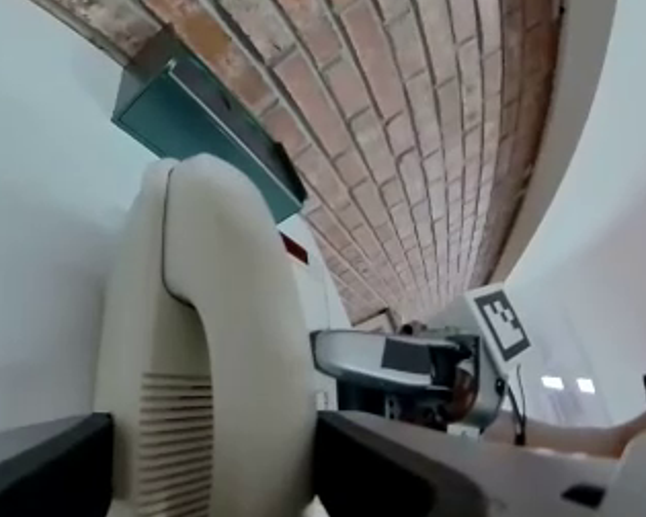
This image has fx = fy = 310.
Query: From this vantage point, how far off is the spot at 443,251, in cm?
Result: 136.2 centimetres
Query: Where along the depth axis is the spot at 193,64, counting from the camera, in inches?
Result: 11.7 inches
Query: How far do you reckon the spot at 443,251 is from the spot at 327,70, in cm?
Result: 107.9 centimetres
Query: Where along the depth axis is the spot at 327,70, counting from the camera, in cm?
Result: 43.5 centimetres
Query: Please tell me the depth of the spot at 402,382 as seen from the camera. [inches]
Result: 7.1 inches
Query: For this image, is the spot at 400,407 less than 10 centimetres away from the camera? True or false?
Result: false
